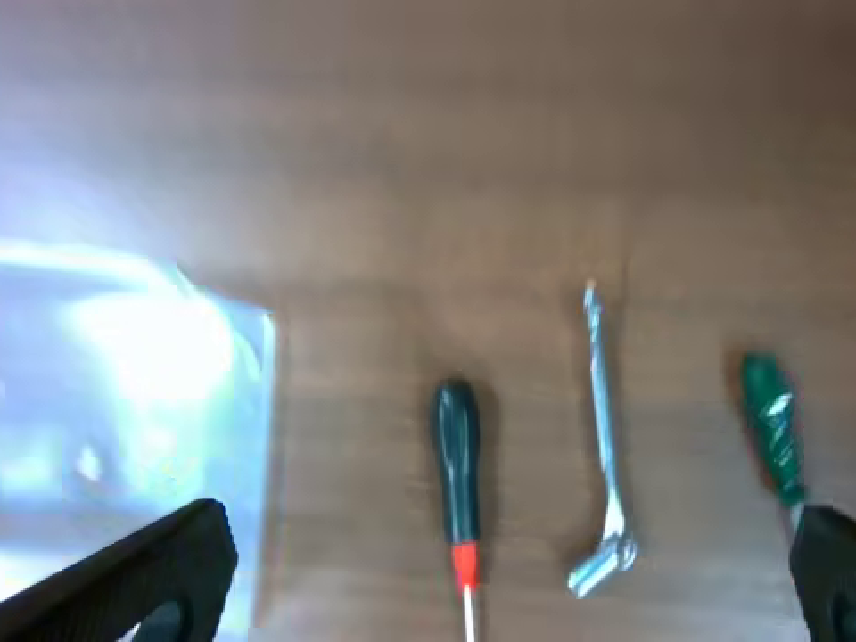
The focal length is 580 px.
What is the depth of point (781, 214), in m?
0.289
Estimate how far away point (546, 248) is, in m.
0.288
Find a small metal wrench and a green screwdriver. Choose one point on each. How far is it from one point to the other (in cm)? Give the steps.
Small metal wrench: at (616, 553), depth ≈ 27.9 cm
Green screwdriver: at (765, 391), depth ≈ 27.4 cm
Gap in the image plane ≈ 10.6 cm
Depth gap = 27.9 - 27.4 = 0.5 cm
Distance = √(gap in the image plane² + depth gap²) = √(10.6² + 0.5²) = 10.6 cm
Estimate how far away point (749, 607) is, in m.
0.279
